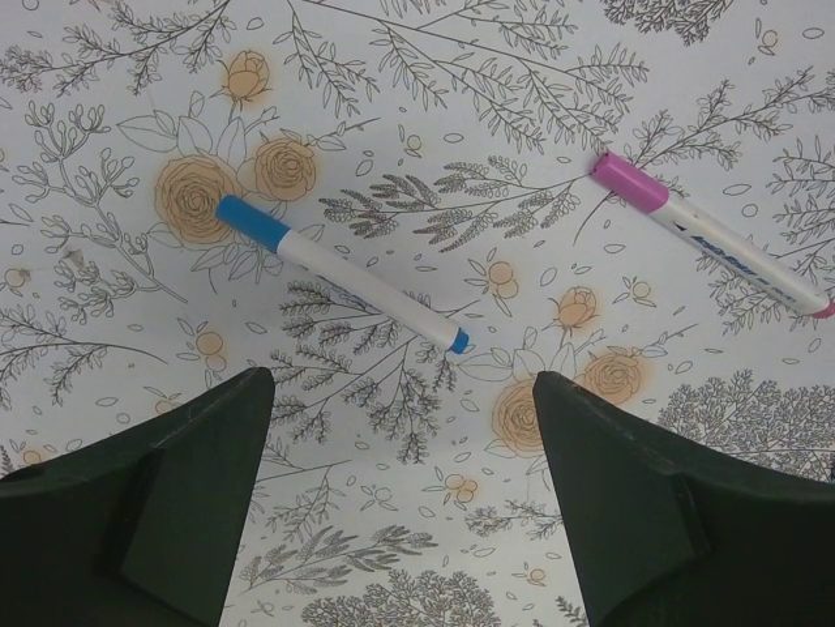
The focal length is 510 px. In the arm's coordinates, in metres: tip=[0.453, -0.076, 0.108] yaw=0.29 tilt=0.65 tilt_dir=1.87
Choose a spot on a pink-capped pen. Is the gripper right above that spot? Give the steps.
Pink-capped pen: pixel (705, 234)
Where the gripper would land: (406, 319)
Offset right in the picture ~ 0.125 m
Offset up in the picture ~ 0.038 m
Picture right, in the arm's axes = (cos(yaw), sin(yaw)) = (cos(0.29), sin(0.29)) = (0.958, 0.286)
Picture up, in the arm's axes = (-sin(yaw), cos(yaw)) = (-0.286, 0.958)
Move = offset right * picture right + offset up * picture up = 0.125 * (0.958, 0.286) + 0.038 * (-0.286, 0.958) = (0.109, 0.072) m
Goal = tip + move = (0.453, -0.076) + (0.109, 0.072) = (0.562, -0.004) m
Length of the move = sqrt(0.109**2 + 0.072**2) = 0.131 m
Lined up (within 0.02 m)? 0.131 >= 0.02, so no
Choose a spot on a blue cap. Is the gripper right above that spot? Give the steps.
Blue cap: pixel (253, 224)
Where the gripper would land: (406, 319)
Offset right in the picture ~ -0.064 m
Offset up in the picture ~ 0.041 m
Picture right, in the arm's axes = (cos(yaw), sin(yaw)) = (cos(0.29), sin(0.29)) = (0.958, 0.286)
Picture up, in the arm's axes = (-sin(yaw), cos(yaw)) = (-0.286, 0.958)
Move = offset right * picture right + offset up * picture up = -0.064 * (0.958, 0.286) + 0.041 * (-0.286, 0.958) = (-0.073, 0.021) m
Goal = tip + move = (0.453, -0.076) + (-0.073, 0.021) = (0.380, -0.055) m
Length of the move = sqrt((-0.073)**2 + 0.021**2) = 0.076 m
Lined up (within 0.02 m)? 0.076 >= 0.02, so no
